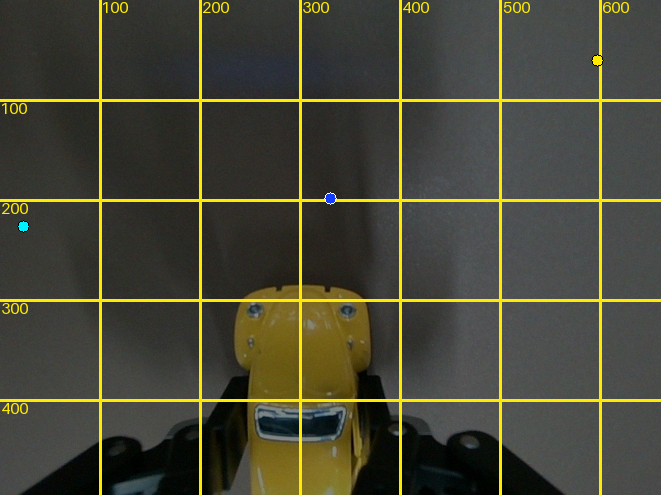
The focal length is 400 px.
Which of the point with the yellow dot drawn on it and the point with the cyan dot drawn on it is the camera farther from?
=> The point with the cyan dot drawn on it.
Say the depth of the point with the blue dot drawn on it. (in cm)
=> Roughly 13.7 cm.
